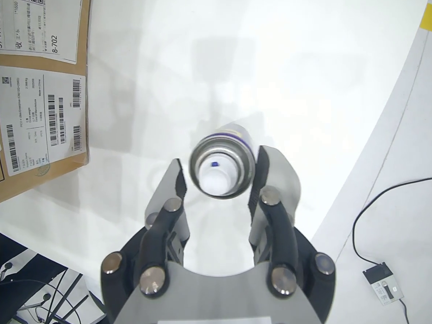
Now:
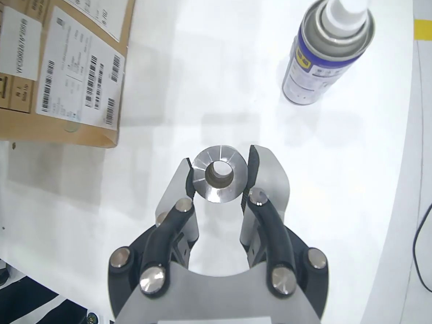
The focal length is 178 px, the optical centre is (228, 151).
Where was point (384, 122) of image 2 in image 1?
[321, 188]
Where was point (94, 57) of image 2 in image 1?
[51, 95]
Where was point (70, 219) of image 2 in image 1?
[54, 212]
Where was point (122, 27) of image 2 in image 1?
[77, 43]
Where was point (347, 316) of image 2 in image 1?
hidden
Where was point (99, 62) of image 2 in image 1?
[57, 97]
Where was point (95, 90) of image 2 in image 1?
[58, 126]
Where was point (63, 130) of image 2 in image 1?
[36, 176]
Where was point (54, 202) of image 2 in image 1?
[36, 197]
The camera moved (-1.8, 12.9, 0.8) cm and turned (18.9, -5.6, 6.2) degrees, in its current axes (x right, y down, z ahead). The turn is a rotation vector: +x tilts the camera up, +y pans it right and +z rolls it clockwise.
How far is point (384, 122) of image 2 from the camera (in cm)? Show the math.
Match in image 1: (321, 188)
Lens distortion: too large to triangulate
Estimated depth ≈ 17.4 cm
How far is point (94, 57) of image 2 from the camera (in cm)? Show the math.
Match in image 1: (51, 95)
Lens distortion: too large to triangulate
Estimated depth ≈ 18.9 cm
